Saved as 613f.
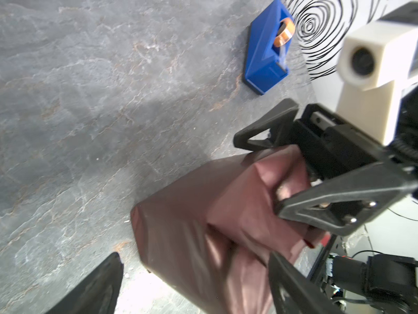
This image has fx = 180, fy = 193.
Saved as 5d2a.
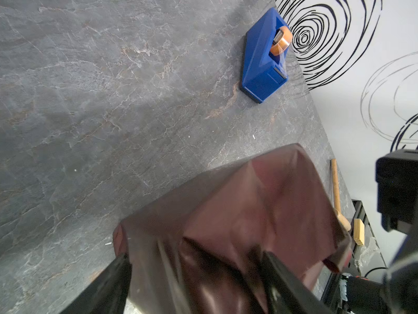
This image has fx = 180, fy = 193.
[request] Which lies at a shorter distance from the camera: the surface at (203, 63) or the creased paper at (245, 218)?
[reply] The creased paper at (245, 218).
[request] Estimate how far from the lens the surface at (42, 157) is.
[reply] 5.6 in.
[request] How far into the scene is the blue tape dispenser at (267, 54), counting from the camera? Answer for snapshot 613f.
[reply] 13.0 in.
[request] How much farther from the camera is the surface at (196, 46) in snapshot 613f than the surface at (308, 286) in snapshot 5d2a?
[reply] 7.4 in.
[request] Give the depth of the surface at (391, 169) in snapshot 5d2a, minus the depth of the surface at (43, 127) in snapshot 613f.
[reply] -0.9 in.
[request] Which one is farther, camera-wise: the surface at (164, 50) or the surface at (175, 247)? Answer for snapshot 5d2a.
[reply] The surface at (164, 50).
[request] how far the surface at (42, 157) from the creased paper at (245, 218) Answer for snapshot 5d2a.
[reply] 6.9 in.
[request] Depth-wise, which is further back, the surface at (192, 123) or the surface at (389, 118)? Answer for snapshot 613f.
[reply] The surface at (192, 123).
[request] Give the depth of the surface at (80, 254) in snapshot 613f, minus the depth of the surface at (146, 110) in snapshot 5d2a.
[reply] -2.1 in.
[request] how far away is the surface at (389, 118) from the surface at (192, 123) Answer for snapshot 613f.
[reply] 8.0 in.
